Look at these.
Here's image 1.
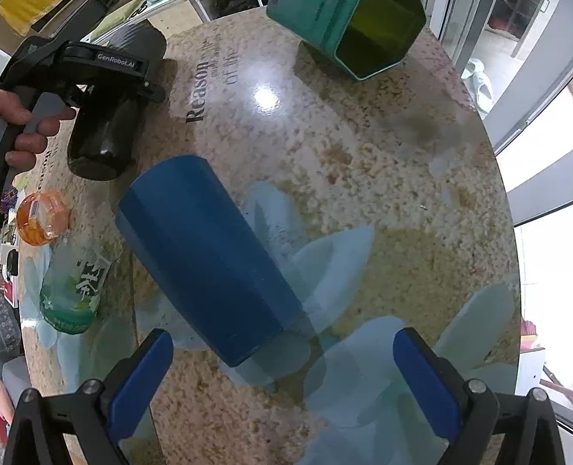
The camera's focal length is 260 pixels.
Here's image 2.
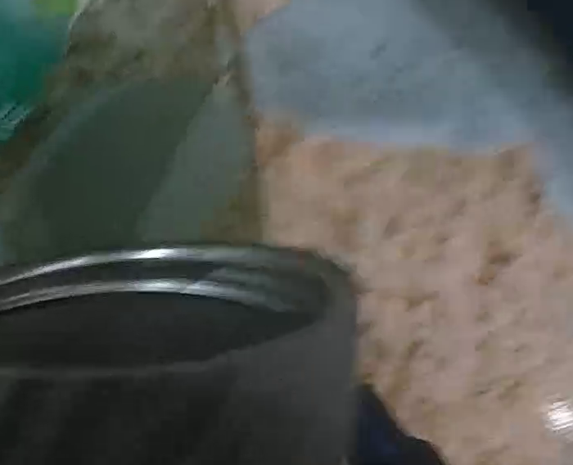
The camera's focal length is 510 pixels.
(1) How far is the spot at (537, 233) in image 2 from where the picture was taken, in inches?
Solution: 4
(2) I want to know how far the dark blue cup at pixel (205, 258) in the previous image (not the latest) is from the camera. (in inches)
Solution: 5
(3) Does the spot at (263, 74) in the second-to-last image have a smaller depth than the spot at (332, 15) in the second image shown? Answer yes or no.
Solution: No.
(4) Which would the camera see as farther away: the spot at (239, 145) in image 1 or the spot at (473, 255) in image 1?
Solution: spot at (239, 145) in image 1
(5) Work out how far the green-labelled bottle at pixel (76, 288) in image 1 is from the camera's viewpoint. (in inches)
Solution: 6
